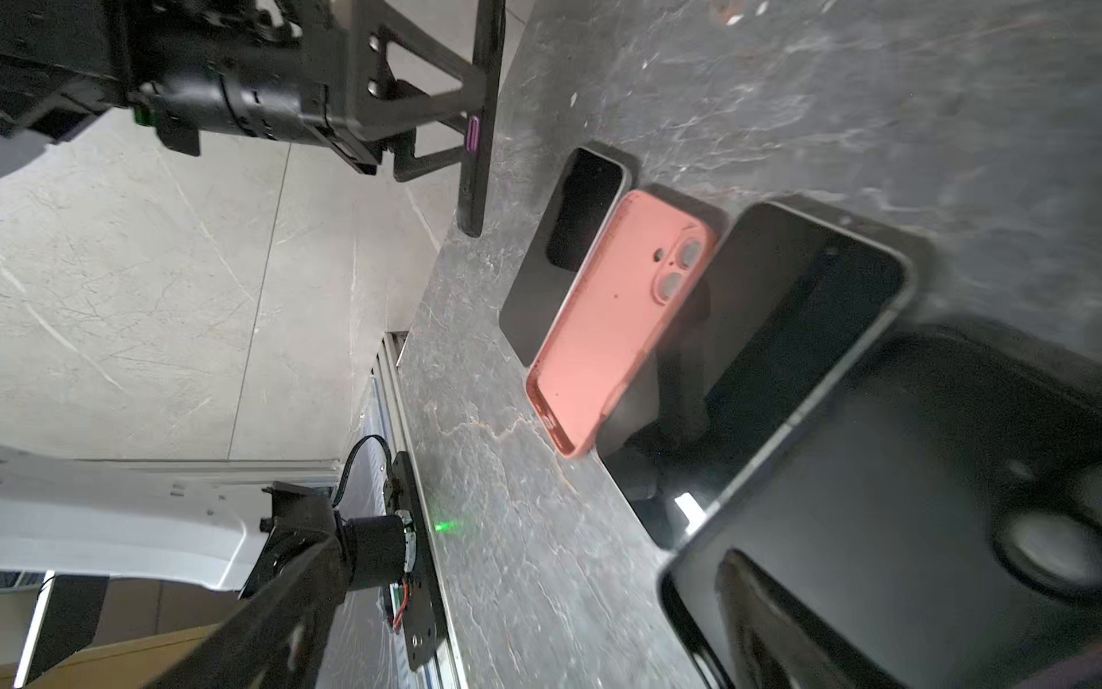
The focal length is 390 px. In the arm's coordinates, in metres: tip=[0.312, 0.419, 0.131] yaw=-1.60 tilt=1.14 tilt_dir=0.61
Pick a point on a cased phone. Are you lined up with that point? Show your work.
Cased phone: pixel (618, 316)
Where the gripper would land if lowered vertically: (741, 534)
Offset right in the image ≈ -0.049 m
Offset up in the image ≈ 0.110 m
Image right, in the arm's axes = (cos(yaw), sin(yaw)) = (cos(-1.60), sin(-1.60)) = (-0.029, -1.000)
Image up, in the arm's axes = (-sin(yaw), cos(yaw)) = (1.000, -0.029)
Move = offset right * image right + offset up * image up = -0.049 * (-0.029, -1.000) + 0.110 * (1.000, -0.029) = (0.111, 0.046) m
New position = tip + move = (0.312, 0.419) + (0.111, 0.046) = (0.423, 0.465) m
Distance to move = sqrt(0.111^2 + 0.046^2) = 0.120 m
Lined up (within 0.02 m)? 0.120 >= 0.02, so no
